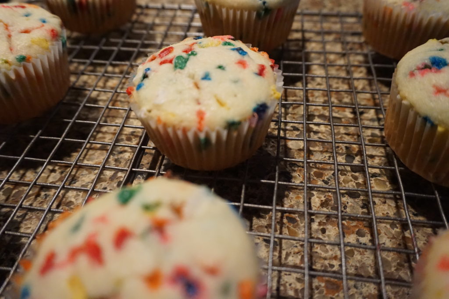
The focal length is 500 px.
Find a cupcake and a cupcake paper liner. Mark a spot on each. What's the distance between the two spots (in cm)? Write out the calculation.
Cupcake: pixel (206, 101), depth ≈ 22.5 cm
Cupcake paper liner: pixel (209, 139), depth ≈ 22.5 cm
Offset across the image ≈ 1.8 cm
Depth offset = 22.5 − 22.5 = 0.0 cm
Total distance = √(offset across the image² + depth offset²) = √(1.8² + 0.0²) = 1.8 cm
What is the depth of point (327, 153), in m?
0.260
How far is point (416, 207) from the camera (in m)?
0.236
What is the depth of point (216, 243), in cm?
17.9
